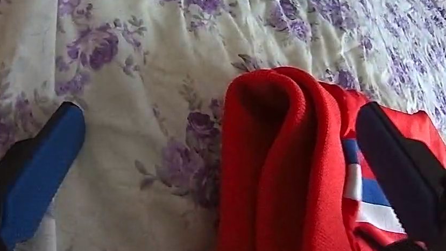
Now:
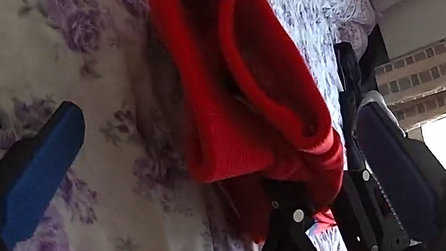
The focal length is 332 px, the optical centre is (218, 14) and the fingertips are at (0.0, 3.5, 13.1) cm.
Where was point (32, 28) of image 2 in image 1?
[156, 201]
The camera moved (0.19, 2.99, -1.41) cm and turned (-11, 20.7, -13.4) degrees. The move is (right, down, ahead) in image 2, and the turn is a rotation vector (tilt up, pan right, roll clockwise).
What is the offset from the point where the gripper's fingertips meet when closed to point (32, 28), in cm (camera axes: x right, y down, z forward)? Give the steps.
In image 1: (156, 201)
Lens distortion: too large to triangulate
Estimated depth ≈ 11.2 cm
Right of the camera ≈ -7.1 cm
Down from the camera ≈ 0.5 cm
From the fingertips = (right, down, depth) − fingertips = (-7.1, 0.5, 11.2) − (0.0, 3.5, 13.1) = (-7.1, -3.0, -1.9) cm
Between the fingers? no
